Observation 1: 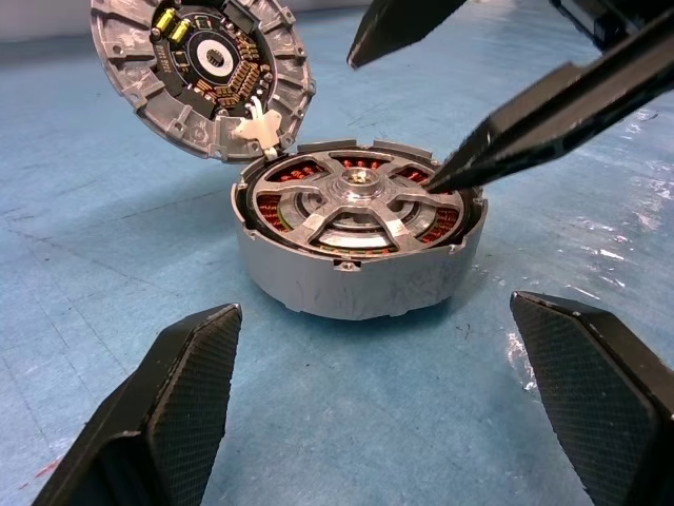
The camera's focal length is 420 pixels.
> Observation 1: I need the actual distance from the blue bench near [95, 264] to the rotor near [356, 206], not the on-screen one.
108 mm
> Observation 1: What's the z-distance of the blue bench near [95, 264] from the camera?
166 mm
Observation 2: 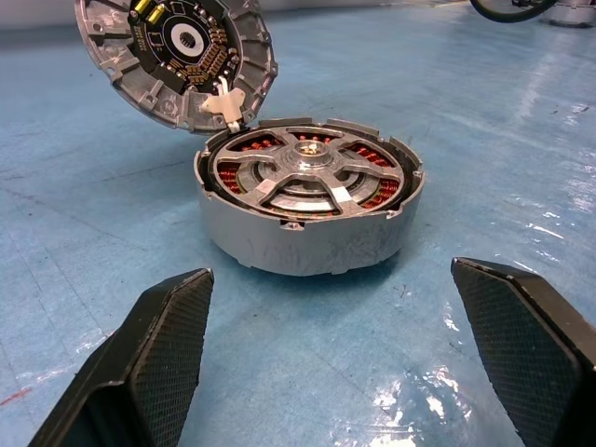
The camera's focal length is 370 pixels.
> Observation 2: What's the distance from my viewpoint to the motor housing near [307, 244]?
120 mm
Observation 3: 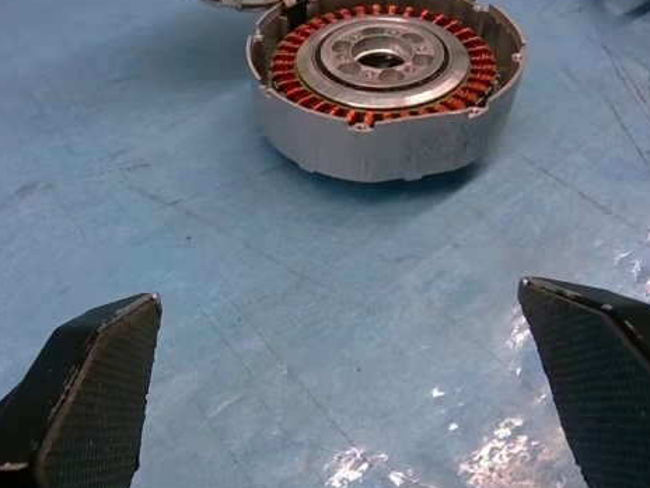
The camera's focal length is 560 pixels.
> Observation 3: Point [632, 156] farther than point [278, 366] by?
50 mm
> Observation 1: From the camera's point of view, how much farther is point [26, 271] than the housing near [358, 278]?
39 mm
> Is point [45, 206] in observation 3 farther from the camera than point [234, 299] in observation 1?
Yes
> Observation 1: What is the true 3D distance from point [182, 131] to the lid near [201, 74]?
31 mm
